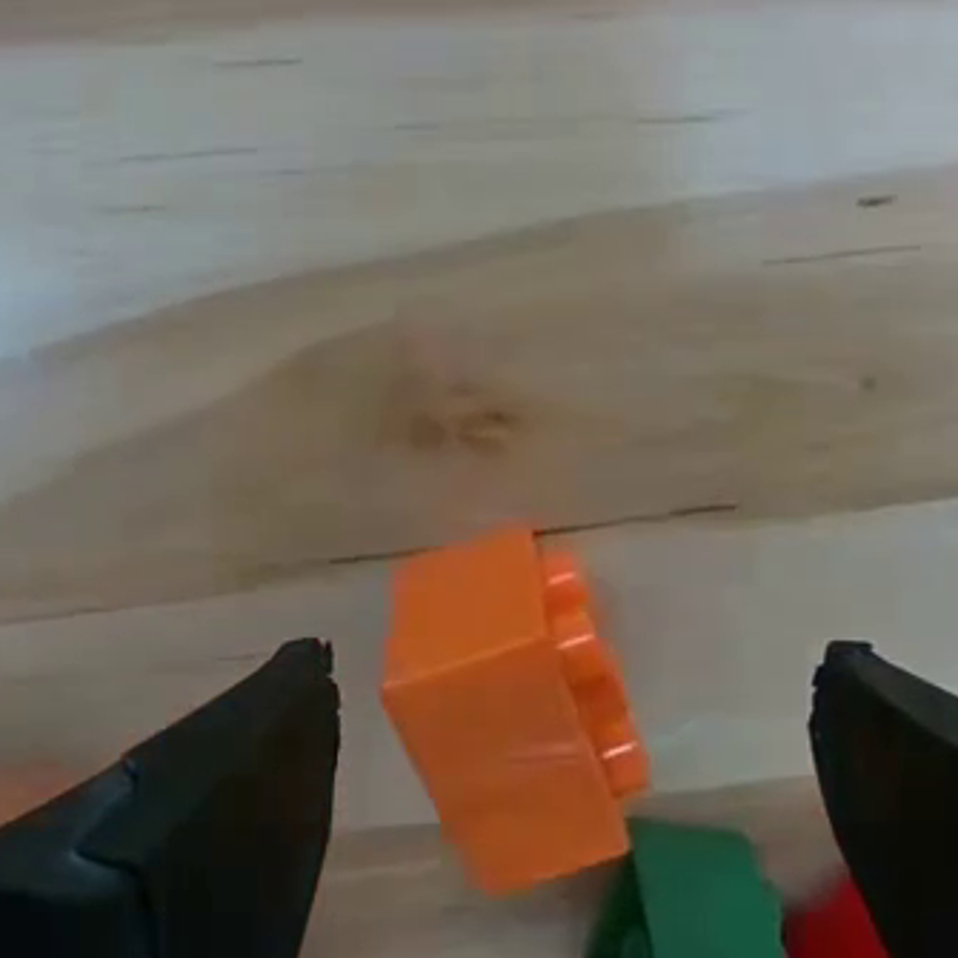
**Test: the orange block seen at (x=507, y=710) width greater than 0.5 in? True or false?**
true

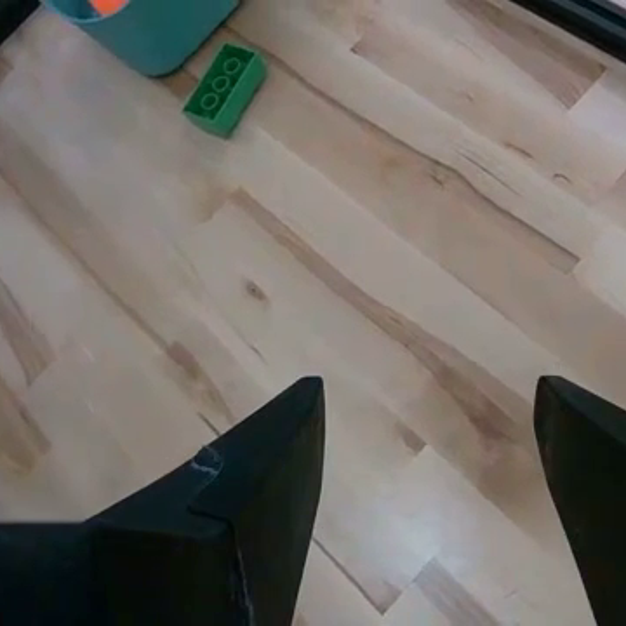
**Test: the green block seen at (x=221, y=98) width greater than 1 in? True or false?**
true

